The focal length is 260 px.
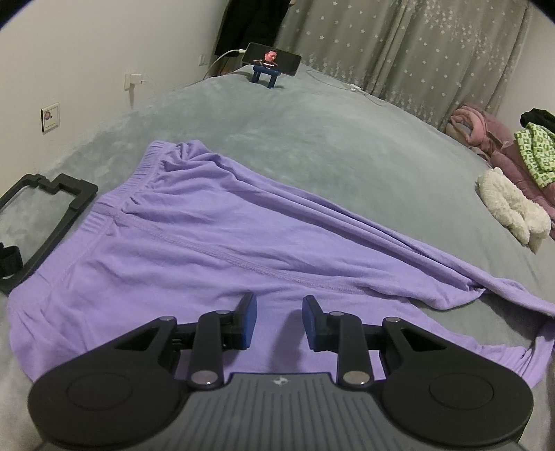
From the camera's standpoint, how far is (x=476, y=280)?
24.2cm

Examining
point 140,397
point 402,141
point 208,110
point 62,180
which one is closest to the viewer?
point 140,397

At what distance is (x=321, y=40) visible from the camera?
1661 mm

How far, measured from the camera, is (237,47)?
5.120 feet

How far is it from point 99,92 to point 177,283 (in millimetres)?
1124

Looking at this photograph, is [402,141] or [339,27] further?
[339,27]

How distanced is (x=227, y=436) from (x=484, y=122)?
2.486 metres

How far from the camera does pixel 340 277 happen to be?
0.651ft

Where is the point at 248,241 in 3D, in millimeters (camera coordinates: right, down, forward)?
(-23, 1, 192)

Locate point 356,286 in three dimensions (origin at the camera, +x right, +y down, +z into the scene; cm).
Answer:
(6.1, 3.7, 19.9)

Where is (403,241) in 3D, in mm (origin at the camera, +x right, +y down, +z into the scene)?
(129, 1, 248)

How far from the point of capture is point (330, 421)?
0.149ft

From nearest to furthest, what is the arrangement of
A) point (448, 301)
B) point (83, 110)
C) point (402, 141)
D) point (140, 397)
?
point (140, 397)
point (448, 301)
point (402, 141)
point (83, 110)

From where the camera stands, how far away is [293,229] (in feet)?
0.715

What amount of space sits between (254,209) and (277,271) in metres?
0.064

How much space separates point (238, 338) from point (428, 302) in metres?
0.194

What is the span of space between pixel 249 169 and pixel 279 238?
0.337 feet

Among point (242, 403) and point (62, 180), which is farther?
point (62, 180)

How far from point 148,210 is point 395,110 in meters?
1.252

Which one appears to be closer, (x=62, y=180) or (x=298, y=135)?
(x=62, y=180)

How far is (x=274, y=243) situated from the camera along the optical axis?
0.199 meters

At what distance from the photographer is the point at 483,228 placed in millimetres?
398

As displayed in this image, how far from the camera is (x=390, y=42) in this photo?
1.543 m
